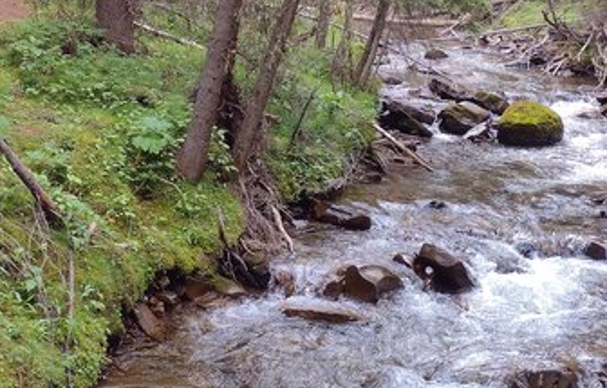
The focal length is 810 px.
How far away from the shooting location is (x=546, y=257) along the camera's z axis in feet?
39.0

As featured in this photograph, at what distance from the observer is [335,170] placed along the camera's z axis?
13.6 meters

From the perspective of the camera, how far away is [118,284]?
8202mm

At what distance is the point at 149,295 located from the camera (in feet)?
29.0

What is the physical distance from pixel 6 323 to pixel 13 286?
61 centimetres

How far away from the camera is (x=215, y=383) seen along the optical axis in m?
7.79

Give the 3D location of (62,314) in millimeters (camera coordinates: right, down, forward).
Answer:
(-2195, 1095, 7324)

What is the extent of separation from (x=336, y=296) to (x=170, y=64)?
5223mm

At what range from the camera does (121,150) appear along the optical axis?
32.7 ft

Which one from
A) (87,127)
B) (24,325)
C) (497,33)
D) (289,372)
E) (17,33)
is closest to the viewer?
(24,325)

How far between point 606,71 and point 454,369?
16711 mm

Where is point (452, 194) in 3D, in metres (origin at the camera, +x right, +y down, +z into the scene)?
(2.45, -0.04, 14.11)

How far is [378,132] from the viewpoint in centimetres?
1604

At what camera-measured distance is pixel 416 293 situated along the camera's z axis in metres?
10.3

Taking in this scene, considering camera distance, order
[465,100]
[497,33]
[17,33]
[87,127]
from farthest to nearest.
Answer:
[497,33] → [465,100] → [17,33] → [87,127]

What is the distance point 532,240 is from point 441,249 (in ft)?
6.64

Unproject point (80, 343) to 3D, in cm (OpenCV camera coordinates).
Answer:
(-199, 132, 722)

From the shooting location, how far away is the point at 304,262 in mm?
10603

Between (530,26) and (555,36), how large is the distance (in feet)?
7.74

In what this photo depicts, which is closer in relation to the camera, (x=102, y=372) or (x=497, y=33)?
(x=102, y=372)

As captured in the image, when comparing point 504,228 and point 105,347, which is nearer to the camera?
point 105,347

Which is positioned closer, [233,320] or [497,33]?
[233,320]

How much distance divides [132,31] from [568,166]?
28.4 feet
